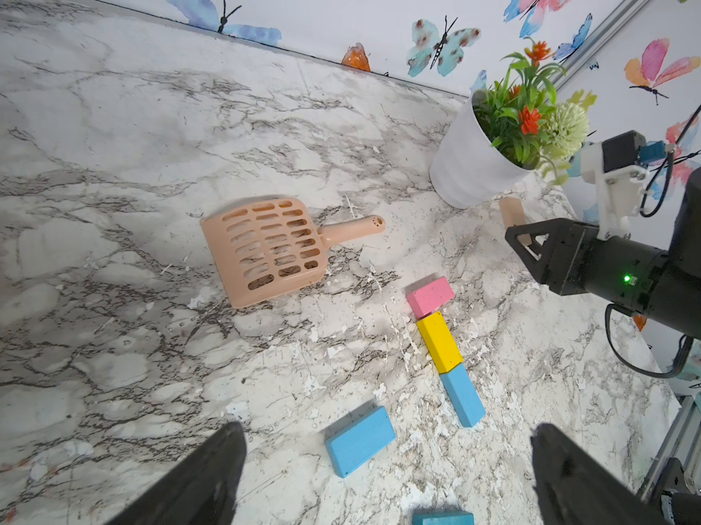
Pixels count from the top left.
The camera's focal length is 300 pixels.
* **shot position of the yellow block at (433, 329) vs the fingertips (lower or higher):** higher
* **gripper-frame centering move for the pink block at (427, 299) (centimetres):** right by 4.9, down by 10.2
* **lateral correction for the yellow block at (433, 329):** right
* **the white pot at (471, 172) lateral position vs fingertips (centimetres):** right by 11.2
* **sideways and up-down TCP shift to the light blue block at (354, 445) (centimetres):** left by 2.7, down by 15.2
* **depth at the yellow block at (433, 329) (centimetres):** 33.5
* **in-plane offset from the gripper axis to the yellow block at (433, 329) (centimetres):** right by 5.3, down by 12.2
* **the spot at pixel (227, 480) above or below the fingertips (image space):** below
